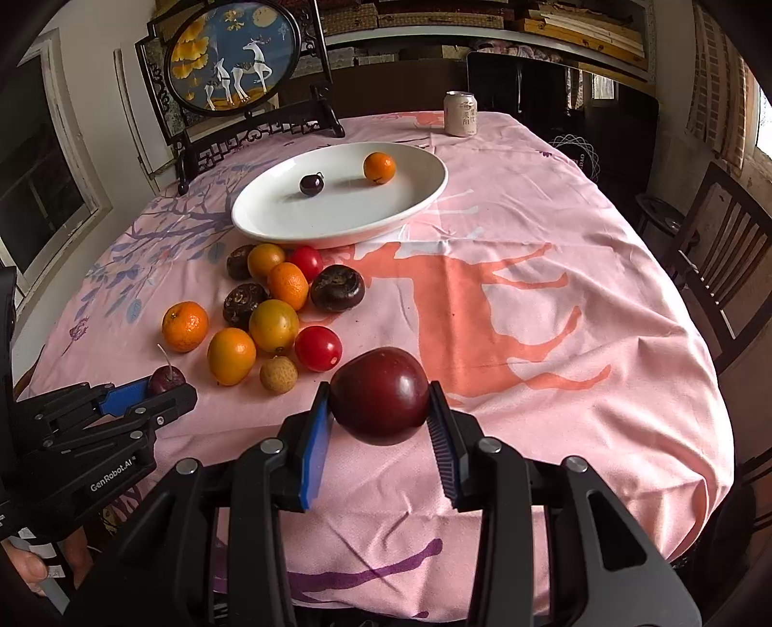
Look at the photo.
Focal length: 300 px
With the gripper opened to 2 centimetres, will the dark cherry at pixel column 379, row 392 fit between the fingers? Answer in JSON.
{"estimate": false}
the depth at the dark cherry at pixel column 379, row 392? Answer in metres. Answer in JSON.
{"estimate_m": 0.105}
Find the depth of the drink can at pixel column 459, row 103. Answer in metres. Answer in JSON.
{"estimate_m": 0.432}
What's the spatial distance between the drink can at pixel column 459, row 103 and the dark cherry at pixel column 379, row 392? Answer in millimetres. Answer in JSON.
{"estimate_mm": 549}
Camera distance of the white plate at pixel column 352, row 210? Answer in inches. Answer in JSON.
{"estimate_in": 12.3}
